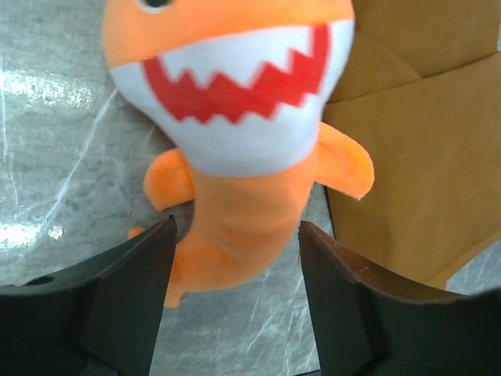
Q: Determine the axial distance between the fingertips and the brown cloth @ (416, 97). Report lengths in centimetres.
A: Around 11 centimetres forward.
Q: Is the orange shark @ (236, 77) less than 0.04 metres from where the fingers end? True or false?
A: false
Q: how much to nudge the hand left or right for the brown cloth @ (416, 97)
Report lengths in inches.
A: About 5 inches right, I think.
